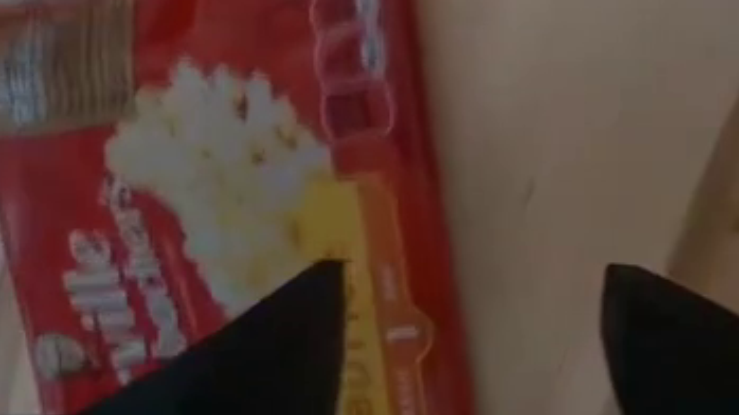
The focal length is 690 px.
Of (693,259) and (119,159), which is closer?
(693,259)

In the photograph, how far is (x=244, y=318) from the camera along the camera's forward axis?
0.275 ft

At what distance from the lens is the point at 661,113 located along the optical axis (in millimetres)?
127

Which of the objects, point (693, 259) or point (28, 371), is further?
point (28, 371)

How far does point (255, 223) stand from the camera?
0.488 ft

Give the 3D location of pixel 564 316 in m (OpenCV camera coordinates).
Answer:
(0.040, 0.022, 0.137)

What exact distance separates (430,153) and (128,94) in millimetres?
69

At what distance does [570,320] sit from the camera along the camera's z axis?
0.14 metres

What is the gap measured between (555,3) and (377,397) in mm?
87

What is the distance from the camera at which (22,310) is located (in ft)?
0.56

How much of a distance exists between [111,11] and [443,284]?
0.310 ft

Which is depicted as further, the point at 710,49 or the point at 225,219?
the point at 225,219

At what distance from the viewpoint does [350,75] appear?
0.448 ft

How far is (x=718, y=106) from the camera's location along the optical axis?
0.405ft

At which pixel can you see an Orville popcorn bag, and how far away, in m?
[225, 212], 0.151 m

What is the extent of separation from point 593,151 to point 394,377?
6.1 cm

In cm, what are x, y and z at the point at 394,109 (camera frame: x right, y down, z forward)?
(0.5, -1.9, 13.5)

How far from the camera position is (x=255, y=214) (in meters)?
0.15
